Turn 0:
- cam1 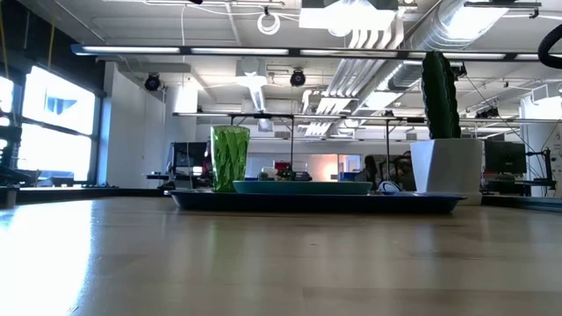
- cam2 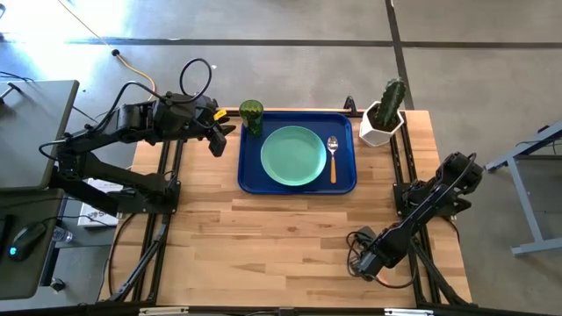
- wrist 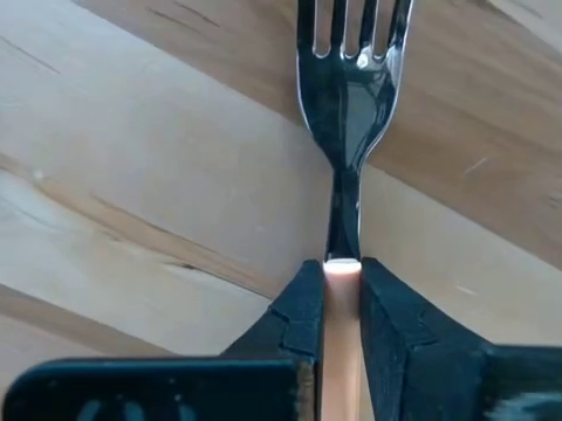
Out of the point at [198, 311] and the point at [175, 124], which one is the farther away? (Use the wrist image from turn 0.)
point at [198, 311]
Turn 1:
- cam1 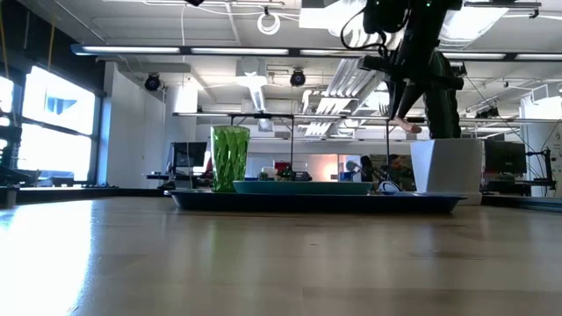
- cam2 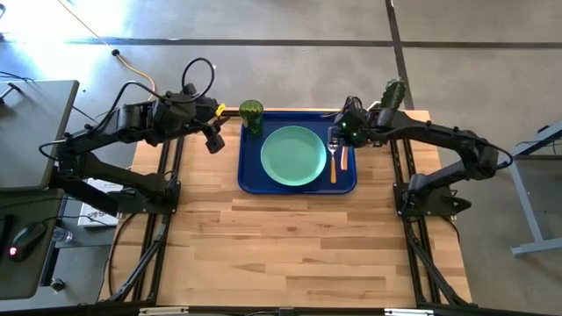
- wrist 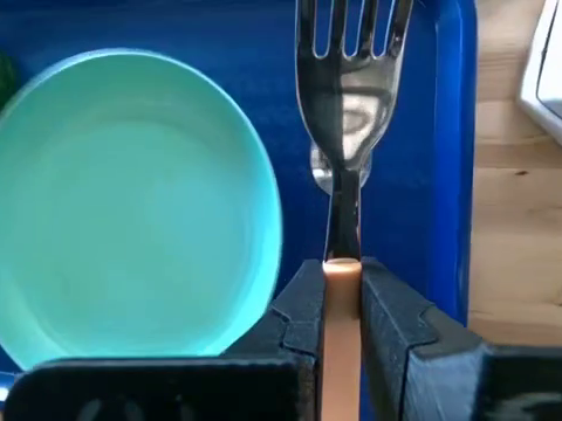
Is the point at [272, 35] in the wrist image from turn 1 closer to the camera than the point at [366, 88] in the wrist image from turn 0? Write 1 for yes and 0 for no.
0
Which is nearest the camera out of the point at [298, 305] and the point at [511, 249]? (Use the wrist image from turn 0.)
point at [298, 305]
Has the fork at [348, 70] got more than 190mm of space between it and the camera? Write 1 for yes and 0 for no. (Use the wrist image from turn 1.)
0
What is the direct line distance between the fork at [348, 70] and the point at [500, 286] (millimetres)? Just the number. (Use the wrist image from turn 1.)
213
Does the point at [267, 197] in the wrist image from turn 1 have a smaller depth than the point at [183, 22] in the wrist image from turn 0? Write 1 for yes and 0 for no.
0
